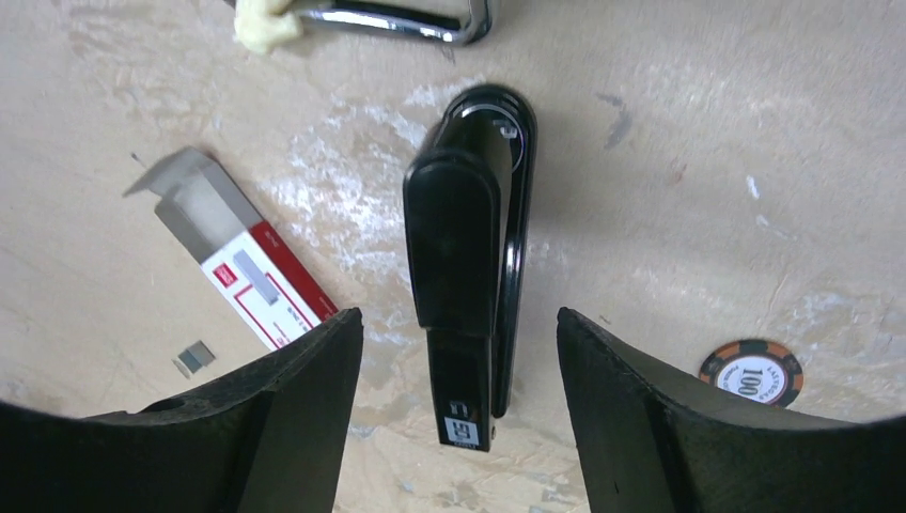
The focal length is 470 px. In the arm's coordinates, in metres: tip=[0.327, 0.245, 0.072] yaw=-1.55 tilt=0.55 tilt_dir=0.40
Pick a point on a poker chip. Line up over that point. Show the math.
Poker chip: at (753, 368)
Spot straight below the gripper: (459, 336)
Gap right in the picture ≈ 0.114 m
Gap up in the picture ≈ -0.030 m
Picture right, in the arm's axes = (cos(yaw), sin(yaw)) = (cos(-1.55), sin(-1.55)) = (0.021, -1.000)
Picture up, in the arm's axes = (-sin(yaw), cos(yaw)) = (1.000, 0.021)
Move = gap right * picture right + gap up * picture up = 0.114 * (0.021, -1.000) + (-0.030) * (1.000, 0.021) = (-0.028, -0.115) m
Target = tip + move = (0.327, 0.245) + (-0.028, -0.115) = (0.299, 0.130) m
Length of the move = sqrt((-0.028)^2 + (-0.115)^2) = 0.118 m
Already lined up (within 0.02 m)? 0.118 >= 0.02, so no
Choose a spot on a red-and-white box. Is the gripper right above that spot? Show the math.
Red-and-white box: at (250, 264)
Spot straight below the gripper: (459, 336)
Gap right in the picture ≈ -0.107 m
Gap up in the picture ≈ 0.004 m
Picture right, in the arm's axes = (cos(yaw), sin(yaw)) = (cos(-1.55), sin(-1.55)) = (0.021, -1.000)
Picture up, in the arm's axes = (-sin(yaw), cos(yaw)) = (1.000, 0.021)
Move = gap right * picture right + gap up * picture up = -0.107 * (0.021, -1.000) + 0.004 * (1.000, 0.021) = (0.002, 0.107) m
Target = tip + move = (0.327, 0.245) + (0.002, 0.107) = (0.329, 0.352) m
Length of the move = sqrt(0.002^2 + 0.107^2) = 0.107 m
Lined up (within 0.02 m)? 0.107 >= 0.02, so no
